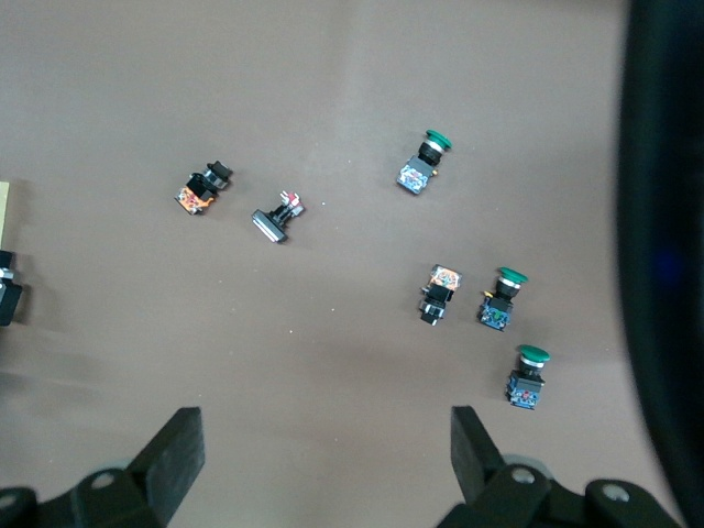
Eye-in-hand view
Let me know the depth of point <121, 205>.
about 23.5 inches
How long would a straight line from point <569, 308> to point <437, 426> be?
about 9.6 inches
Verify: point <653, 394> has smaller depth from the camera than point <437, 426>. Yes or no?
yes
